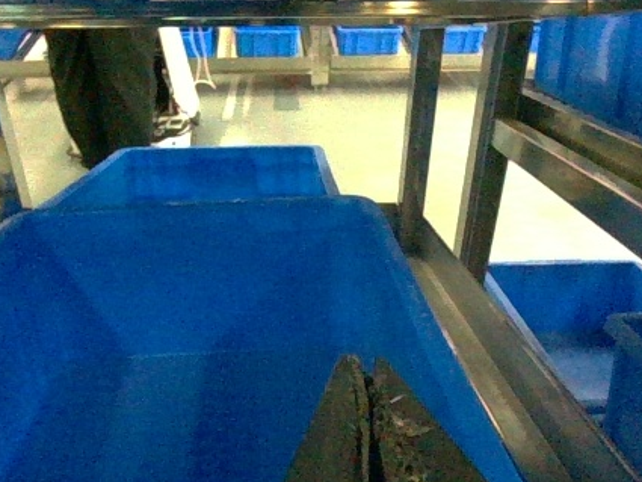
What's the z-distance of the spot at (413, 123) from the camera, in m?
It's 0.955 m away.
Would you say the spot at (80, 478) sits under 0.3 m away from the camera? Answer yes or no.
no
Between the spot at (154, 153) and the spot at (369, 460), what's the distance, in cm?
I'd say 95.5 cm.
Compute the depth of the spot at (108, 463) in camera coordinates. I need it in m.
Estimated at 0.487 m.
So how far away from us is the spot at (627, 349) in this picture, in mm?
The camera is 719 mm from the spot at (627, 349).
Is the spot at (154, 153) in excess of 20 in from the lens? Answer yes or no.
yes
